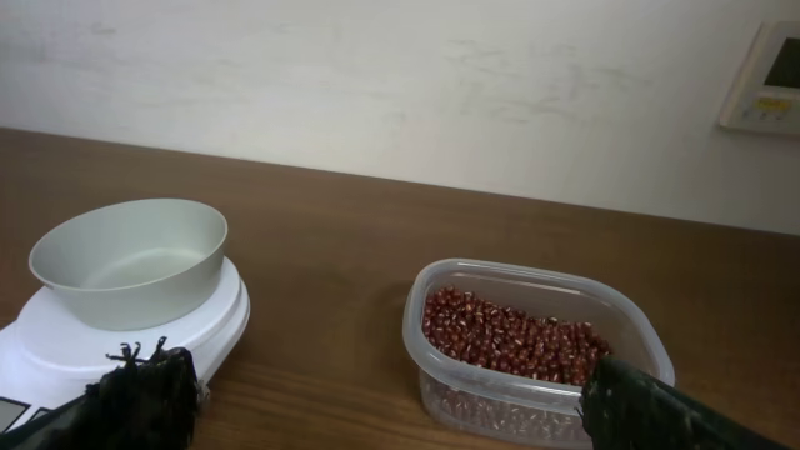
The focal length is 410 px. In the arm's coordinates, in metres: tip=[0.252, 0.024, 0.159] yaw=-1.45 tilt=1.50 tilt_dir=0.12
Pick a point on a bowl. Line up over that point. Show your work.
Bowl: at (126, 261)
Spot straight below the gripper: below the image
Error right in the image ≈ -0.212 m
Error up in the image ≈ 0.203 m
Image right, in the arm's axes = (cos(yaw), sin(yaw)) = (cos(-1.45), sin(-1.45)) = (0.121, -0.993)
Image up, in the arm's axes = (-sin(yaw), cos(yaw)) = (0.993, 0.121)
Move = error right × image right + error up × image up = -0.212 × (0.121, -0.993) + 0.203 × (0.993, 0.121) = (0.176, 0.235) m
Goal = tip + move = (0.252, 0.024) + (0.176, 0.235) = (0.428, 0.259) m
Distance to move = √(0.176² + 0.235²) = 0.294 m
Lined up to begin with (within 0.02 m)? 0.294 ≥ 0.02, so no
